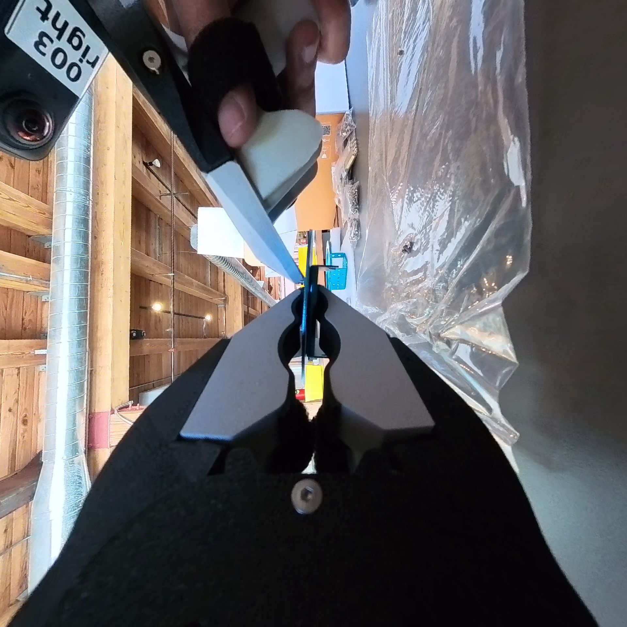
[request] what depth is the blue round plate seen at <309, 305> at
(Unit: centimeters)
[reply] 11.7cm, roughly.
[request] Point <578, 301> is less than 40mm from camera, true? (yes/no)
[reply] no
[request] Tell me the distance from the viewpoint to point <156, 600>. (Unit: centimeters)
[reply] Roughly 3.8cm from the viewpoint.
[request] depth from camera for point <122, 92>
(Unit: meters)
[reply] Around 2.939m.
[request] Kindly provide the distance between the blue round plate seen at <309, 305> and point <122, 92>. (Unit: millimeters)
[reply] It's about 4310mm.
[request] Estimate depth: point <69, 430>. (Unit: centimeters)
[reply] 215.0cm.
